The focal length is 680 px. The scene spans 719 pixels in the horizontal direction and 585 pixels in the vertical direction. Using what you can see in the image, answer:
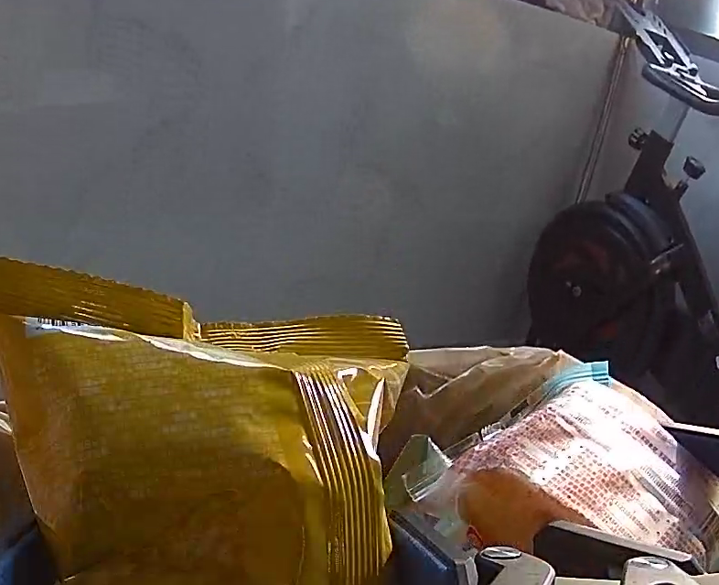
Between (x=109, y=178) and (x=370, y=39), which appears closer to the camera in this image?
(x=109, y=178)

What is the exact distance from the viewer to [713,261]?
5.305 ft

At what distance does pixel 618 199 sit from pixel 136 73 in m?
1.149

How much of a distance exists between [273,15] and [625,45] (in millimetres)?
1085

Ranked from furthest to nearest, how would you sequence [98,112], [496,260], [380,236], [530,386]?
1. [496,260]
2. [380,236]
3. [98,112]
4. [530,386]

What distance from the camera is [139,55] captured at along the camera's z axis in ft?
3.930

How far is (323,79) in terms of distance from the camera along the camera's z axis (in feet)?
4.669

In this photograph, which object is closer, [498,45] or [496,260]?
[498,45]

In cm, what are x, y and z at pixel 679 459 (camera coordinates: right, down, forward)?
(11.7, 5.5, 22.1)

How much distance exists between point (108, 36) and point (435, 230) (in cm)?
94.4

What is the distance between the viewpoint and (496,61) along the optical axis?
1636mm

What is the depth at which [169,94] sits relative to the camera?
126.2 centimetres

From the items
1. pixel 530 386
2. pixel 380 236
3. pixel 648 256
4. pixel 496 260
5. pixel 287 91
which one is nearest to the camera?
pixel 530 386

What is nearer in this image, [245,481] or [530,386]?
[245,481]

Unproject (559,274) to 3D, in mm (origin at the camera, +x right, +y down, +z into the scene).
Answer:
(532, -55, 1758)

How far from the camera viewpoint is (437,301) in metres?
1.870

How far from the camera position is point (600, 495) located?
0.198 metres

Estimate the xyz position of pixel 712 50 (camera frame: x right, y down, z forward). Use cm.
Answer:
(102.9, -69.2, 167.5)

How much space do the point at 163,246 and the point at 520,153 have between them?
38.60 inches

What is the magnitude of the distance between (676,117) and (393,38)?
0.681 meters

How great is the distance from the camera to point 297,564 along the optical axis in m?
0.118

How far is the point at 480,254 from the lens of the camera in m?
1.872

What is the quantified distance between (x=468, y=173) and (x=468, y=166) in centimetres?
2.0
